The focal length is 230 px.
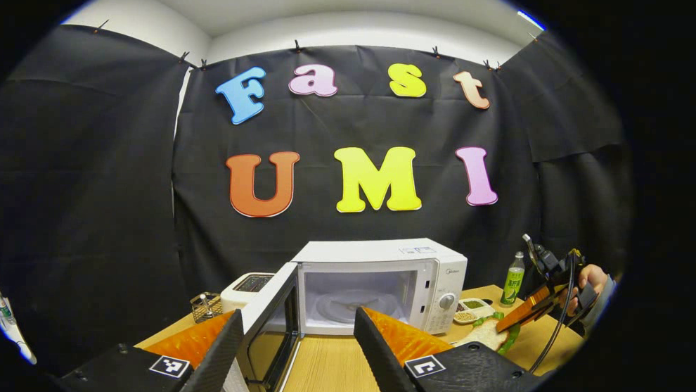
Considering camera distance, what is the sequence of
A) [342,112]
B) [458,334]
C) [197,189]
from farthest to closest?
[342,112] > [197,189] > [458,334]

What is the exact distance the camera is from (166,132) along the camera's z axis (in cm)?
71.0

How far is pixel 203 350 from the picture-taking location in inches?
2.62

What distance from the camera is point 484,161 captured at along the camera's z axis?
0.881 m

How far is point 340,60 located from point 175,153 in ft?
3.101

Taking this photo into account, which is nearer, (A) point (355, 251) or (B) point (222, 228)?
(A) point (355, 251)

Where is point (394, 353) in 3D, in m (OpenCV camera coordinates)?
(0.027, 0.082, 0.080)

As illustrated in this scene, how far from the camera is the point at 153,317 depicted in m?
0.510

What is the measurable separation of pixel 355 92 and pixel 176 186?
3.046ft

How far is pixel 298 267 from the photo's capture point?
43.2 cm

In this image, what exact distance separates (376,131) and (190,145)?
823mm

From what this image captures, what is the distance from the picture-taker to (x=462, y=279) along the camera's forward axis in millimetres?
418

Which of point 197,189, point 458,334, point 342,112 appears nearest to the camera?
point 458,334

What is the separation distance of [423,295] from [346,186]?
57.3 centimetres

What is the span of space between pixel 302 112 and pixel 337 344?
96.0 cm

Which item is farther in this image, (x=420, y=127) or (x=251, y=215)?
(x=420, y=127)

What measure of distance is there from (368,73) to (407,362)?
3.801 ft

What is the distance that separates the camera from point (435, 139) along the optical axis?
91.5 cm

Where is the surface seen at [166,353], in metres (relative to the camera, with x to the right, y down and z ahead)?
(-0.078, 0.081, 0.051)

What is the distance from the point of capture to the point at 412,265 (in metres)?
0.440

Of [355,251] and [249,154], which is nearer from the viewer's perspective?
[355,251]

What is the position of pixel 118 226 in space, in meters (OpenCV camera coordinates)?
(-0.795, 0.102, 0.472)

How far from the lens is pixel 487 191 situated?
0.863m
